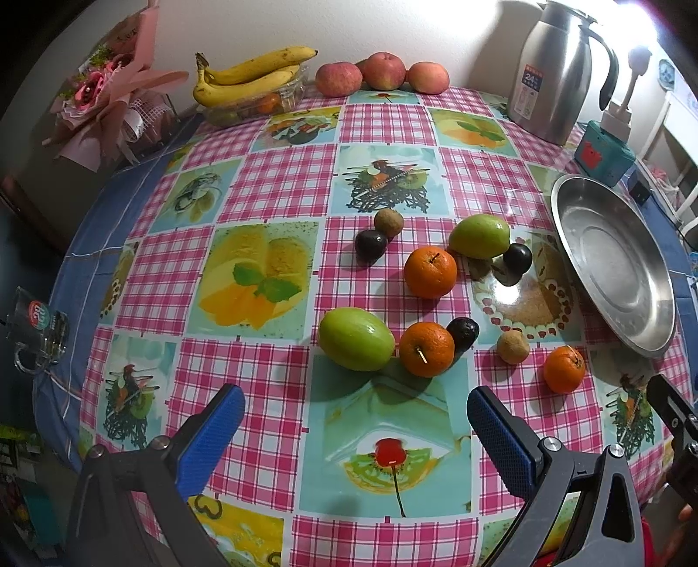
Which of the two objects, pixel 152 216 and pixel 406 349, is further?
pixel 152 216

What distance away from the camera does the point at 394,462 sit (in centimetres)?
15.2

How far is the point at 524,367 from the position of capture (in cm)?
17.3

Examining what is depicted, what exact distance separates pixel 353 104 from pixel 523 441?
0.449 meters

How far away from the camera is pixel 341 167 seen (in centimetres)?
26.6

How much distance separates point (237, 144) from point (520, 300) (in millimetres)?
398

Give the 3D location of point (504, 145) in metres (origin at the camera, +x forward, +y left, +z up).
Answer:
(0.274, -0.206, 0.221)

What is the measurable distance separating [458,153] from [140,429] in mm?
450

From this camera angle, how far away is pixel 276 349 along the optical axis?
194mm

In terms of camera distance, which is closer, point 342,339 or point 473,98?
point 342,339

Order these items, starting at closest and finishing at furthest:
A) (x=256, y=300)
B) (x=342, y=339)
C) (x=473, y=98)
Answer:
(x=342, y=339) < (x=256, y=300) < (x=473, y=98)

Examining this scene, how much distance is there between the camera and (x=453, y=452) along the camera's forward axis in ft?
0.494

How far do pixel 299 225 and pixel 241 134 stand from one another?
23.1 cm

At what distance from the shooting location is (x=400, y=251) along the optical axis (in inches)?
8.65

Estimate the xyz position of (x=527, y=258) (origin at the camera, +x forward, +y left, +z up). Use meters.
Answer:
(0.189, -0.146, 0.041)

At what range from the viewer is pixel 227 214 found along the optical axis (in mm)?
253

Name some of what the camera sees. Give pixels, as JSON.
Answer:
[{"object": "bouquet", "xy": [109, 96]}]

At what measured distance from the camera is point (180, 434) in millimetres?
67
